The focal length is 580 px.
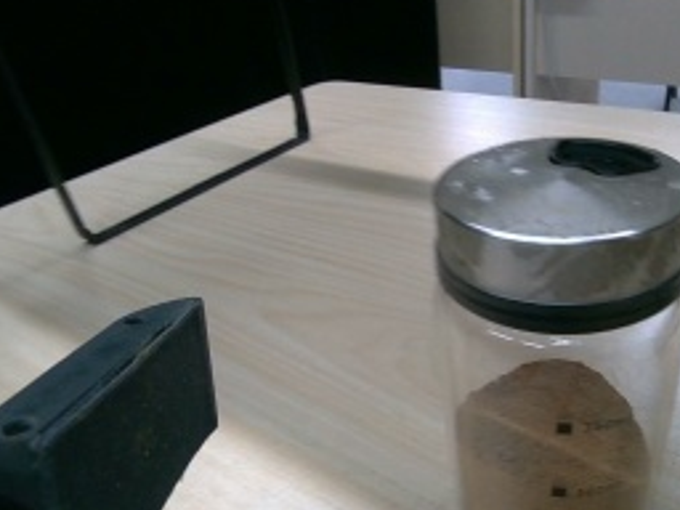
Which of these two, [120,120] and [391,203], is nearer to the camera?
[391,203]

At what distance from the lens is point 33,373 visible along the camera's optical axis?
0.913 feet

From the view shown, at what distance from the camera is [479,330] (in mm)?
117

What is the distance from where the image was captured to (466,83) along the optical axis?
2161 mm

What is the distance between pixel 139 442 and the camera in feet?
0.255

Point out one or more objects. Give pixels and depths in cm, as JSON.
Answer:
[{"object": "brown spice jar", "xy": [561, 370], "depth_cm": 11.0}]

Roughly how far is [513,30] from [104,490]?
6.021ft

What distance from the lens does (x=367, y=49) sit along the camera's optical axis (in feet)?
4.276

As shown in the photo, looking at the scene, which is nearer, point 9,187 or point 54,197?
point 54,197

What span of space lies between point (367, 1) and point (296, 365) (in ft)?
3.867

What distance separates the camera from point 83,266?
1.180 feet

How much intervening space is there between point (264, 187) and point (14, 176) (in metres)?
0.894

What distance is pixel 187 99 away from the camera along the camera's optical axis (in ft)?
3.950

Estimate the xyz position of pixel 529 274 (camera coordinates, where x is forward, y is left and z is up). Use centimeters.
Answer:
(10.2, -3.5, -0.4)

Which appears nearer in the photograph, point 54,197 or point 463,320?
point 463,320

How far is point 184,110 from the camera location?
1.213 metres

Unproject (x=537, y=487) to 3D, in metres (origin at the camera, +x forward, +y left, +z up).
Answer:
(0.128, -0.046, -0.055)

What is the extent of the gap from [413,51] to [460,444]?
136.3 cm
